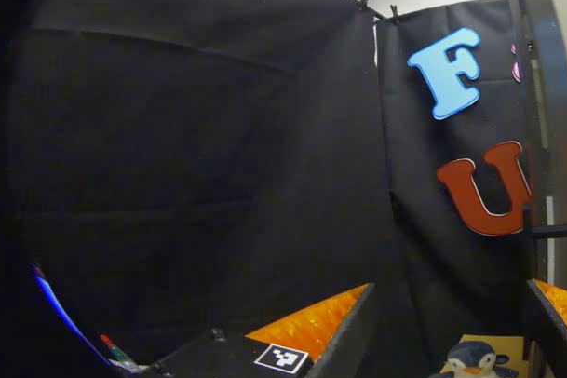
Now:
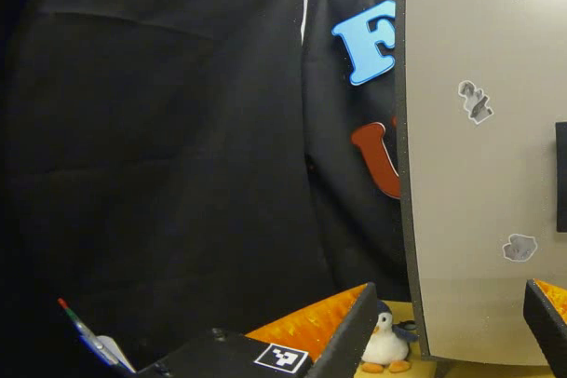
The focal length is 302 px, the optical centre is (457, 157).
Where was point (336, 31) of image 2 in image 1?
[412, 61]
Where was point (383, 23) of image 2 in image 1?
[462, 52]
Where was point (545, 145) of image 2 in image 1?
moved
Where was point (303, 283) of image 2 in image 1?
[384, 322]
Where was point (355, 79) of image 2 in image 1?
[438, 113]
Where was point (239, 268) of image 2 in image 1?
hidden
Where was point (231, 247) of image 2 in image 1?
[311, 290]
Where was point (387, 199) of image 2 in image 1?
[477, 236]
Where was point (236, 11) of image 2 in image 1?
[304, 40]
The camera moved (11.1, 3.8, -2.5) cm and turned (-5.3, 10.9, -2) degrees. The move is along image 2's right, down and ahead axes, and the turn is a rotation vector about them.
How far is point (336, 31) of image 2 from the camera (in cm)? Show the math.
In image 1: (412, 61)
Lens distortion: too large to triangulate
Depth by eye ≈ 92.2 cm
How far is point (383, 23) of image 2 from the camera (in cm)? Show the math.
In image 1: (462, 52)
Lens distortion: too large to triangulate
Depth by eye ≈ 92.3 cm
